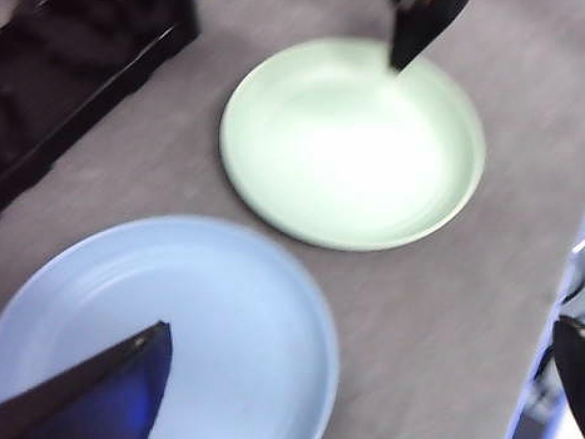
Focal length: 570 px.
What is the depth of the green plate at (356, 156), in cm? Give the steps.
Real size ≈ 21.1 cm
Opposite edges: (221, 144), (484, 144)
Size in pixels = 484 - 221 = 263 px
Depth = focal length * real size / size in pixels = 570 * 21.1 / 263 = 45.7 cm
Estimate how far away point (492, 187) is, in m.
0.463
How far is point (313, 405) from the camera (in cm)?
34.3
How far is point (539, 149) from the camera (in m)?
0.490
